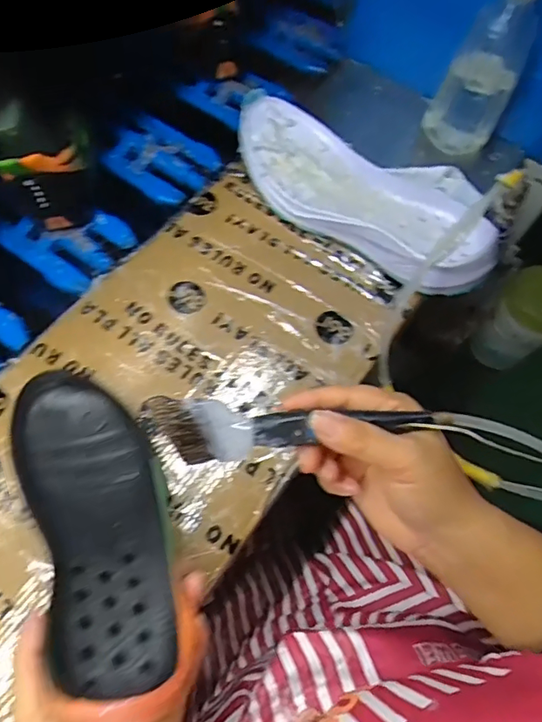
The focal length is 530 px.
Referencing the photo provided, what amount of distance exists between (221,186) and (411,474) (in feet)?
1.196

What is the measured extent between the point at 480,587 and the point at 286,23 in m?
0.697

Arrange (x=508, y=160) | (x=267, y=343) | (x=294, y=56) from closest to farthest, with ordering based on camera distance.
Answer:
(x=267, y=343)
(x=508, y=160)
(x=294, y=56)

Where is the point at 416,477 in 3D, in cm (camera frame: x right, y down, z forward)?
(7.4, 5.9, 27.4)

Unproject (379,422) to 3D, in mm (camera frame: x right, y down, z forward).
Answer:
(59, 33, 289)

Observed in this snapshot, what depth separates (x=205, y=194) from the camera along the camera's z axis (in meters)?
0.523

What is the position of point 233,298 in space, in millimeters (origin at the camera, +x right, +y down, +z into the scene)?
(-33, -56, 475)

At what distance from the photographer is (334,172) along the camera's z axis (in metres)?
0.518

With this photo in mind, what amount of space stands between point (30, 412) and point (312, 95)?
516 millimetres

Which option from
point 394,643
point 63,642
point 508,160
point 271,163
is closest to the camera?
point 63,642

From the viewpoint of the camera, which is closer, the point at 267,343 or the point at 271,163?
the point at 267,343

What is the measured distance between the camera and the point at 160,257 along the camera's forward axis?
484 mm

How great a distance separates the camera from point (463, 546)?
0.955 ft

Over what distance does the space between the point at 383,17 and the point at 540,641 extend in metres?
0.576

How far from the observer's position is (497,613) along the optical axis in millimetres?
306

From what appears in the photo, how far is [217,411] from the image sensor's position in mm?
288

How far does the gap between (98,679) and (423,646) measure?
0.208m

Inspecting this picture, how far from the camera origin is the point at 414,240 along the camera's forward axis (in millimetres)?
508

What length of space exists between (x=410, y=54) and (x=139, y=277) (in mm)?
367

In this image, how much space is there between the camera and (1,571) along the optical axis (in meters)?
0.373

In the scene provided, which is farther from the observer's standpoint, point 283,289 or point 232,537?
point 283,289

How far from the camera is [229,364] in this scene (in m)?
0.451
